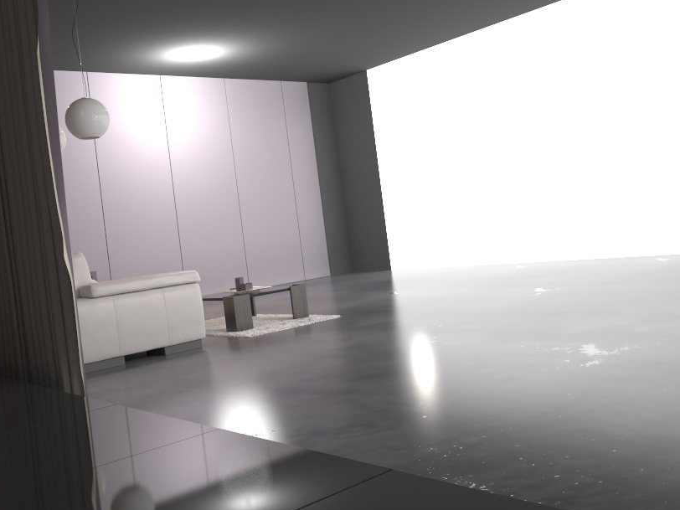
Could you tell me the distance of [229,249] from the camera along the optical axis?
1021 centimetres

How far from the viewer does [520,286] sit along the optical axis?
653cm

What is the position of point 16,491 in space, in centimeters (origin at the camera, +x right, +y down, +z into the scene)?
(-57, 41, 131)

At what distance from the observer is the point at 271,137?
35.4 ft

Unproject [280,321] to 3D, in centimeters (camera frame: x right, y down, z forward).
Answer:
(-48, 53, 600)

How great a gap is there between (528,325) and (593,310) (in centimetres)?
55

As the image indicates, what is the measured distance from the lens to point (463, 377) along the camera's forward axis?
320 centimetres

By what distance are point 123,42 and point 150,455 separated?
731 centimetres

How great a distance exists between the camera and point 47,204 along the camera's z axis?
2642mm

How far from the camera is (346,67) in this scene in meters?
10.6

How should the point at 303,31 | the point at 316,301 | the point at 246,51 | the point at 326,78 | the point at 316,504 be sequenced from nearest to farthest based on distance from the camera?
the point at 316,504
the point at 316,301
the point at 303,31
the point at 246,51
the point at 326,78

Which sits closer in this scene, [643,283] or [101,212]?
[643,283]

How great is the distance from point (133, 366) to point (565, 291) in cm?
325

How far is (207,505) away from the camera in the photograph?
1.13m

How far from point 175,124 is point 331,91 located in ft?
9.45

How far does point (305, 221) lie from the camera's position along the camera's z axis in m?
11.1

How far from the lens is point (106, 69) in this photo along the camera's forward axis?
29.6 ft

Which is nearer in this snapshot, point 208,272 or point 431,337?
point 431,337

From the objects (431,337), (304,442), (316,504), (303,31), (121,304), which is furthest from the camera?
(303,31)

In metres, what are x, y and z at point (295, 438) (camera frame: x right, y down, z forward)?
(-0.15, 0.62, 2.56)

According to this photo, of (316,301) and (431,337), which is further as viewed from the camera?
(316,301)

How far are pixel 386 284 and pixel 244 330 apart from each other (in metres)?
3.16

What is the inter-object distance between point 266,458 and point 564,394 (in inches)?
65.7
